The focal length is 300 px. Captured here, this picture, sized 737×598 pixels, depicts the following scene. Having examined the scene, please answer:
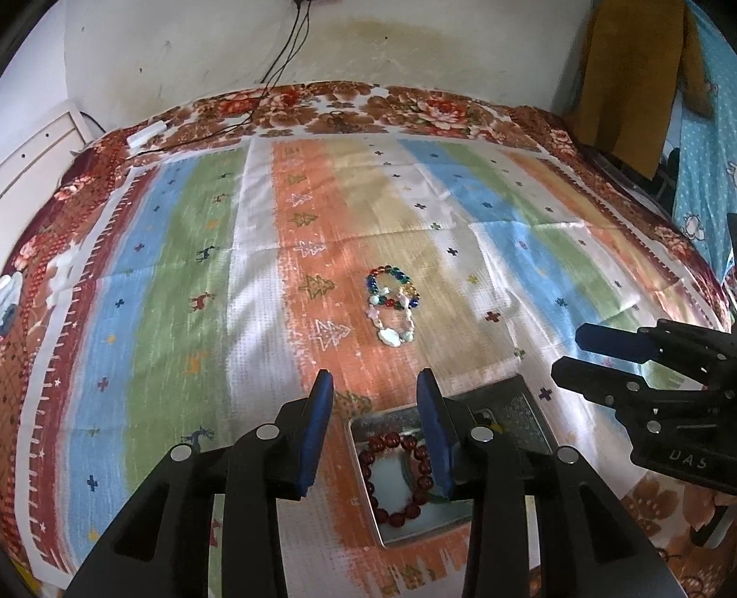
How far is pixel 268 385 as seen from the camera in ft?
0.815

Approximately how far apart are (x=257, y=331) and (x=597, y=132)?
134.0 cm

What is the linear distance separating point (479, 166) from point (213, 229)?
606 mm

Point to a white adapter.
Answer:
(147, 132)

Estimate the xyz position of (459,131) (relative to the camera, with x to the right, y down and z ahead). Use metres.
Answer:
(0.292, -0.546, 0.811)

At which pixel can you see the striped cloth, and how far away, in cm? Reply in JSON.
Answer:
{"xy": [188, 278], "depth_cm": 32.2}

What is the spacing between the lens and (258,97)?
0.760 m

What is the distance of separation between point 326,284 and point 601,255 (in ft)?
1.792

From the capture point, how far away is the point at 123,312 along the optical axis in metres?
0.278

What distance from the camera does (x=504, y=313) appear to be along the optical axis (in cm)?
33.4

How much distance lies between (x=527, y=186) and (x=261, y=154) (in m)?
0.630

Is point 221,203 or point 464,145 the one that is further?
point 464,145

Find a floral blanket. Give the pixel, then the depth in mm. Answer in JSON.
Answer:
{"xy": [418, 106], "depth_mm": 825}

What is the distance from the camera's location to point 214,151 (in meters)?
0.582

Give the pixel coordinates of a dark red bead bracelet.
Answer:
(420, 475)

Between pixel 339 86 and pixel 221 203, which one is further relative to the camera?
pixel 339 86

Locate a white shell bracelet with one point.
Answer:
(394, 329)

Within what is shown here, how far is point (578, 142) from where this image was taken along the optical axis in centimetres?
84.4

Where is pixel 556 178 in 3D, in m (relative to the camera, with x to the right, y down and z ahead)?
(0.571, -0.374, 0.715)

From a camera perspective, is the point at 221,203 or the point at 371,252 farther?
the point at 221,203

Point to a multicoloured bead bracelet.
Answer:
[391,286]

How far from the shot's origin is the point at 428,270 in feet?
1.218

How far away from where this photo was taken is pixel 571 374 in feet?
0.392
